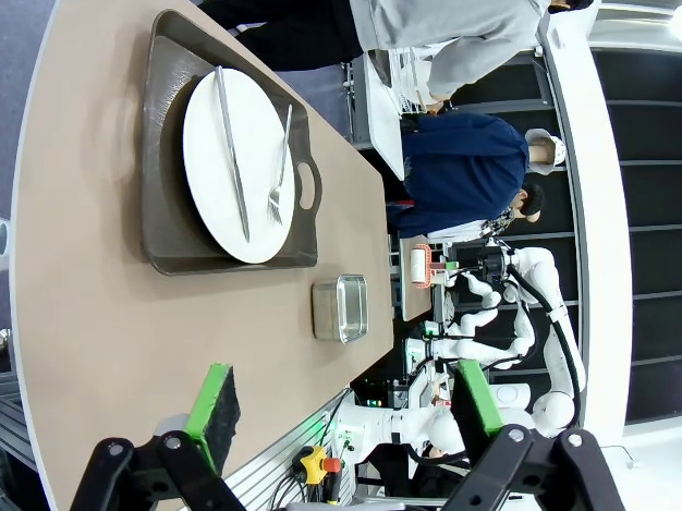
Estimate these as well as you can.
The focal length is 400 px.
Relative to the camera, pixel column 550, row 209 sits at a depth of 148.2 inches.
Straight-line distance, pixel column 369, row 449 to the tray located at column 168, row 235: 39.1 inches.
The tray located at column 168, row 235 lies at roughly 14.9 inches from the camera.
Pixel column 435, row 349 and pixel column 84, row 378 are 83.4 inches apart.
Seen from the camera, pixel column 382, row 333 lies at a depth of 46.6 inches.
In this image, the depth of pixel column 369, row 449 is roughly 43.8 inches.
